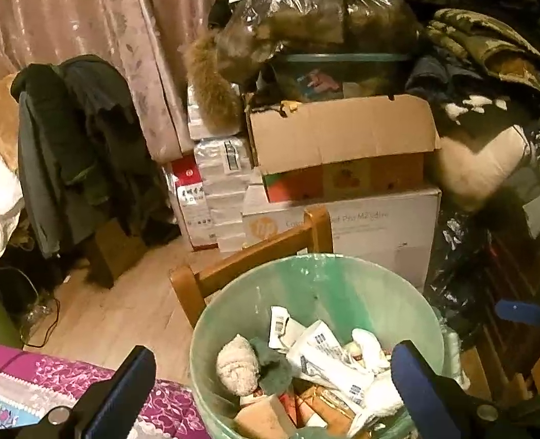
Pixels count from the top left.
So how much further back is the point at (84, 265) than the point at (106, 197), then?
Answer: ~41.2 cm
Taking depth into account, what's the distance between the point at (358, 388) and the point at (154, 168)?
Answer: ~121.4 cm
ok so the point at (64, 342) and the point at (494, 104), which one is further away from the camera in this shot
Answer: The point at (64, 342)
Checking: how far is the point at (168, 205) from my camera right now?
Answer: ~146.9 cm
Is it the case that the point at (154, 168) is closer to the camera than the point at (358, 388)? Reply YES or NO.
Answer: NO
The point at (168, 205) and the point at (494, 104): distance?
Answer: ~136.3 cm
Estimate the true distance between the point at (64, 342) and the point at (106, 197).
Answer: ~62.8 cm
